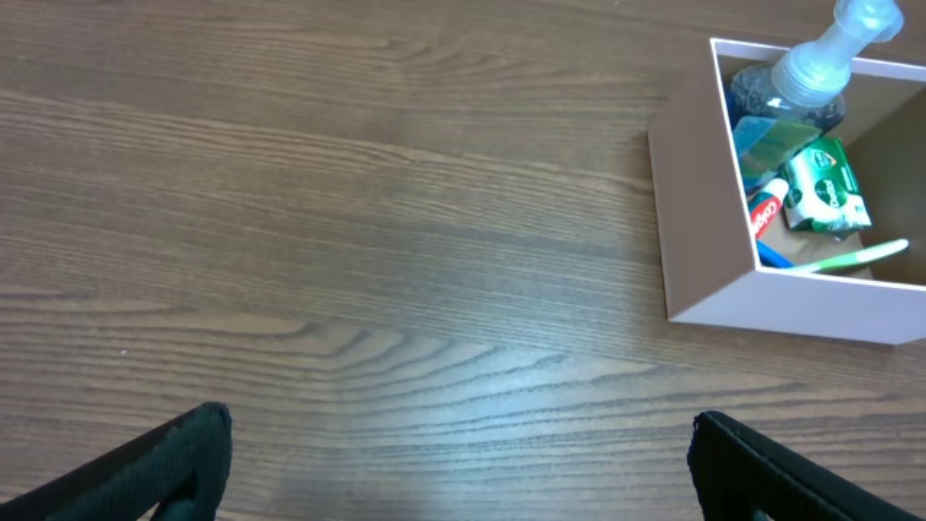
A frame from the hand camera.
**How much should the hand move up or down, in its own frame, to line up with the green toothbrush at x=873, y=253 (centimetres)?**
down by 7.9

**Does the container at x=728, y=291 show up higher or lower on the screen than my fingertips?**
higher

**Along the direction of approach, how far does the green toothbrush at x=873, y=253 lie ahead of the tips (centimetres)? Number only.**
25.2

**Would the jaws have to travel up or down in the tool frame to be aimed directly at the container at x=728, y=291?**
down

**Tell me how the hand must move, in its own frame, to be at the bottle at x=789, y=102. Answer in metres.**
right by 0.217 / up by 0.032 / forward by 0.255

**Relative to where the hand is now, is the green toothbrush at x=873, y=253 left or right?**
right

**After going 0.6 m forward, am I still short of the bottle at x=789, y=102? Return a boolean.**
false

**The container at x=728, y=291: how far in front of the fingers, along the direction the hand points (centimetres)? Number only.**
18.3

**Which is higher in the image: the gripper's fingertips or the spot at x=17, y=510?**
the gripper's fingertips

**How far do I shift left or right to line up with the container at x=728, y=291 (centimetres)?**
right by 16.5

